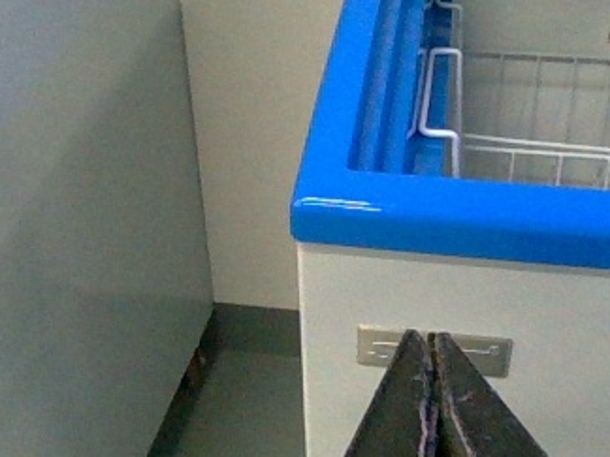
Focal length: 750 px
**Question:** Depth of pixel x=513, y=34 from the viewer? Measure in cm. Answer in a sentence.
**Answer:** From where the picture was taken, pixel x=513, y=34 is about 78.6 cm away.

**Question:** Can you measure the fridge near x=601, y=380 to pixel x=411, y=382? Measure in cm. Answer in a sentence.
**Answer:** The Euclidean distance from the fridge near x=601, y=380 to pixel x=411, y=382 measures 29.7 cm.

**Question:** Can you see whether pixel x=430, y=132 or the fridge near x=601, y=380 is farther from the camera? Answer in a sentence.
**Answer:** Of pixel x=430, y=132 and the fridge near x=601, y=380, the more distant from the viewpoint is pixel x=430, y=132.

**Question:** Compute the depth of pixel x=341, y=373 in camera coordinates. Measure in cm. Answer in a sentence.
**Answer:** Seen from the camera, pixel x=341, y=373 lies at a depth of 37.5 cm.

**Question:** i need the depth for pixel x=597, y=222
Measure in cm. Tell me briefly.
**Answer:** Pixel x=597, y=222 appears at a camera distance of 30.3 cm.

**Question:** Depth comparison between pixel x=411, y=382 and pixel x=535, y=339: which is farther? Answer in a sentence.
**Answer:** In terms of distance to the camera, between pixel x=411, y=382 and pixel x=535, y=339 the larger belongs to pixel x=535, y=339.

**Question:** pixel x=375, y=256 further than 60 cm from cam
**Answer:** no

